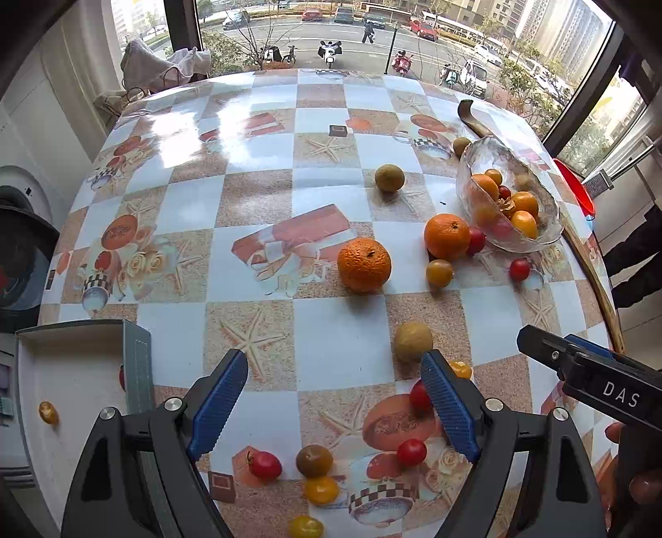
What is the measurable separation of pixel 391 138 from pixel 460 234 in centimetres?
15.4

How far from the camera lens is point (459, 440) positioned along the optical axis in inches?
2.60

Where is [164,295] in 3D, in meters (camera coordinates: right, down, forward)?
(-0.134, 0.010, 0.170)

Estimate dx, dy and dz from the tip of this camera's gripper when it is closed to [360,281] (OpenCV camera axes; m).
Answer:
(0.018, -0.036, 0.034)

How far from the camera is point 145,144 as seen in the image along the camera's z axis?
0.774 ft

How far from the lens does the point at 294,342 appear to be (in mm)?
168

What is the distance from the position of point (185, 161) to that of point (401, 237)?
241mm

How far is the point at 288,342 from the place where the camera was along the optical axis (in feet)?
0.55

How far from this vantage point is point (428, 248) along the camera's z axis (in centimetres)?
19.3

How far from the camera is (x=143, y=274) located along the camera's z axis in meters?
0.17

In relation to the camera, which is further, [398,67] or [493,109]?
[398,67]

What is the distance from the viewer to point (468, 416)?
0.07 meters

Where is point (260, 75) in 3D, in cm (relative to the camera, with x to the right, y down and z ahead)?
(-11.2, -31.9, 28.5)

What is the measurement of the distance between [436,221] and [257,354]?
0.16 m

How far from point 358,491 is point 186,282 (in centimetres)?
19.9

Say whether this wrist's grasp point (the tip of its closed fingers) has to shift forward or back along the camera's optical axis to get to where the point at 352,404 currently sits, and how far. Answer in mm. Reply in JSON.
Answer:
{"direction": "forward", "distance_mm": 25}

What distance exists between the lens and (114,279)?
0.554ft

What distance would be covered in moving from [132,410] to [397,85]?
1.618ft

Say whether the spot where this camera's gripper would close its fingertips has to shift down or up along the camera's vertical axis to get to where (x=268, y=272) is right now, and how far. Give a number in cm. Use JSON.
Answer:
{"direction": "up", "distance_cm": 4.3}

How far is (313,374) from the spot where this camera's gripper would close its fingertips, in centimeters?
4.2

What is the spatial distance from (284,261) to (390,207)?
0.10 metres

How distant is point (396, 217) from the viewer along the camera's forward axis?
21.2 cm

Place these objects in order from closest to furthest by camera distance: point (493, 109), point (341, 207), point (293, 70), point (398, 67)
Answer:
point (341, 207) < point (293, 70) < point (493, 109) < point (398, 67)

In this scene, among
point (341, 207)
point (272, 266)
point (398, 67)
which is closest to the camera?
point (272, 266)

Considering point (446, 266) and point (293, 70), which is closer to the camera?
point (446, 266)

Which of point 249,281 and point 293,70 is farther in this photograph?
point 293,70

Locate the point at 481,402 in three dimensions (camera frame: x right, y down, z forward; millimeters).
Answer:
(52, 41, 71)
